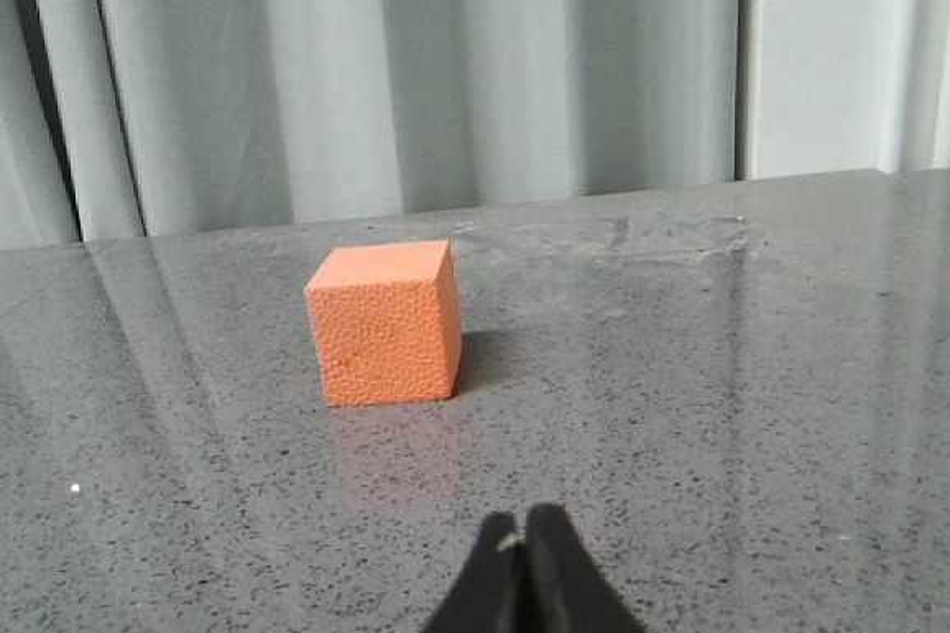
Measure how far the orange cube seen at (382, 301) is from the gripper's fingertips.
25.7 cm.
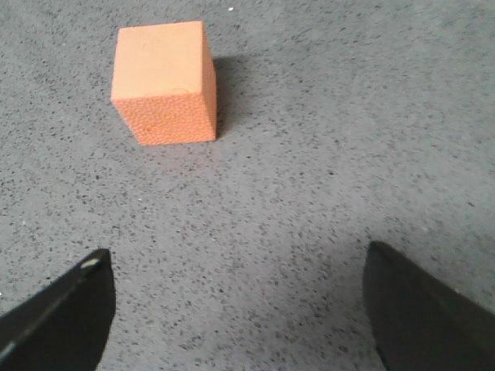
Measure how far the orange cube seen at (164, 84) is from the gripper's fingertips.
17.3 cm.
